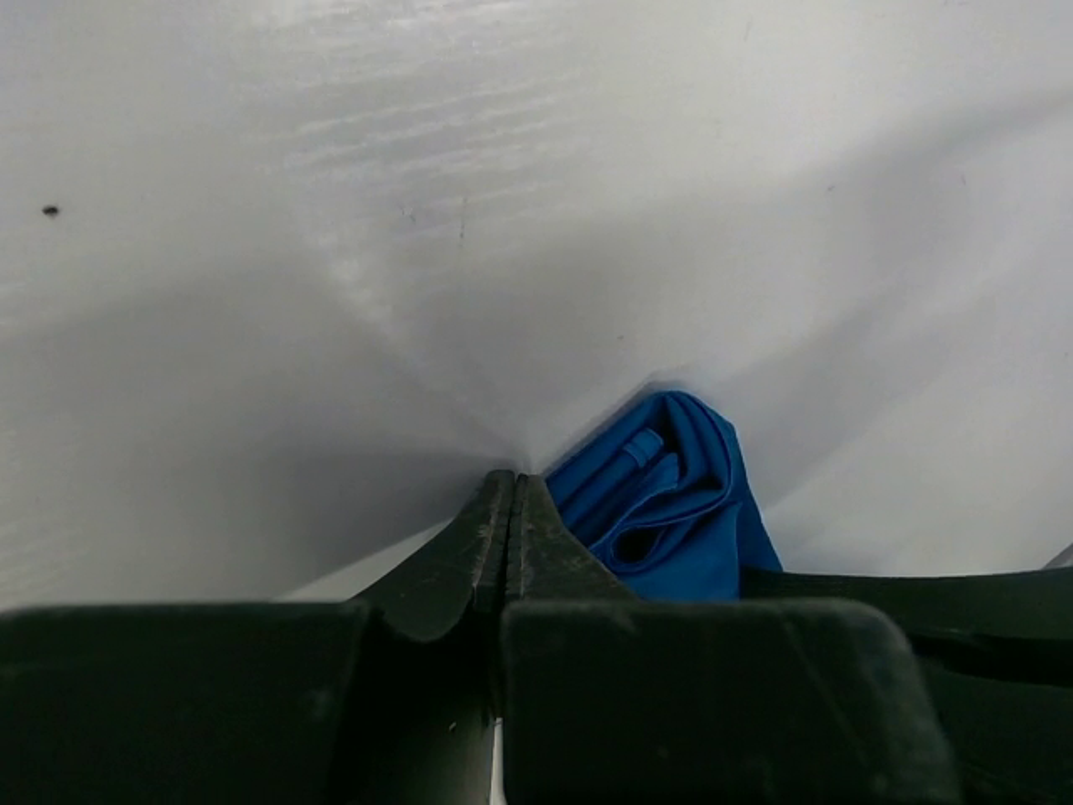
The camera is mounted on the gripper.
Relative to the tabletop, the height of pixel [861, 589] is 5.4 centimeters.
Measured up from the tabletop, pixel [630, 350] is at 0.0 centimeters.
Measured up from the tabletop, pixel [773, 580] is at 3.7 centimeters.
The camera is 10.5 centimeters above the tabletop.
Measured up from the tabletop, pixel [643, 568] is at 1.8 centimeters.
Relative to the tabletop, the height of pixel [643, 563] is 1.8 centimeters.
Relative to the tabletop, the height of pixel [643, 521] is 1.6 centimeters.
